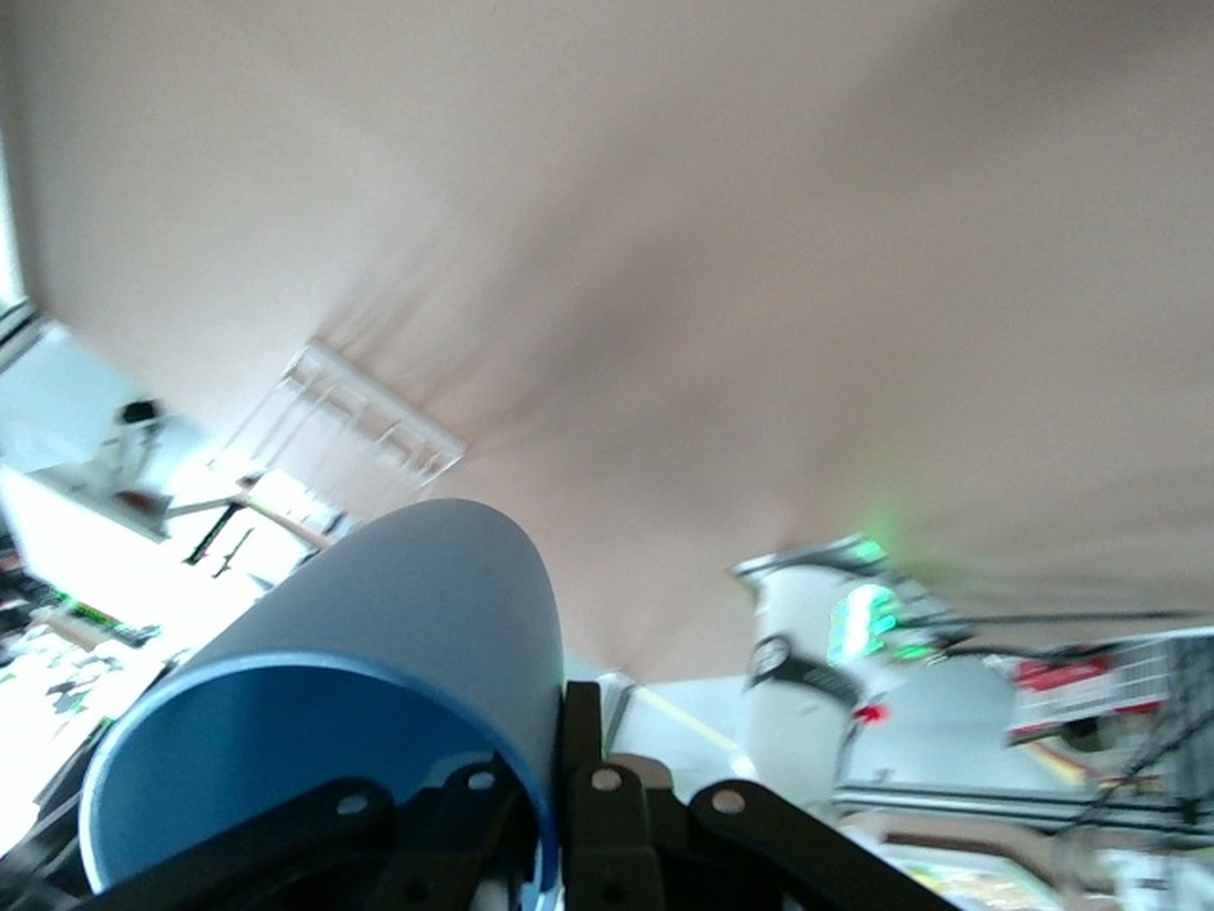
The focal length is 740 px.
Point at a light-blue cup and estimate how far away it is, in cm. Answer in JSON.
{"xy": [399, 663], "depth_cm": 11.3}
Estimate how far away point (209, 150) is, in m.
0.67
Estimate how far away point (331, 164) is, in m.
0.62
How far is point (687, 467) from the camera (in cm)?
79.5
